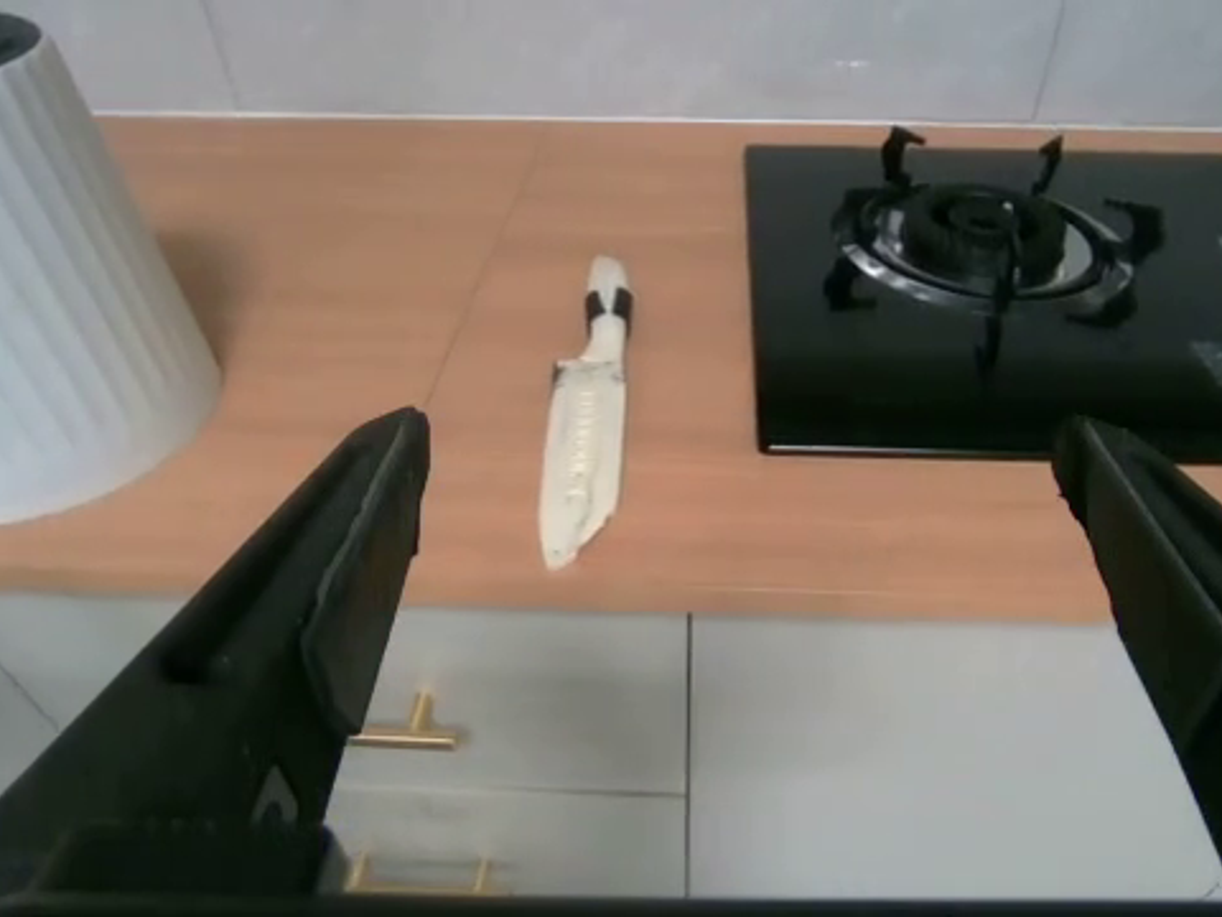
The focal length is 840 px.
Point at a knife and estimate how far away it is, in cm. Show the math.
Position in the image: (584, 421)
Edge pixels: (549, 410), (625, 417)
Size in pixels = sqrt((625 - 549)^2 + (417 - 410)^2) = 76 px
Physical size: about 4.0 cm
Depth = focal length * physical size / size in pixels = 840 * 4.0 / 76 = 44.2 cm
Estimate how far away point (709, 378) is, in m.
0.478
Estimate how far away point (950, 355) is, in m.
0.499
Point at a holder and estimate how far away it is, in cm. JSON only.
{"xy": [16, 268], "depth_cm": 36.6}
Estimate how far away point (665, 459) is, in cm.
42.9
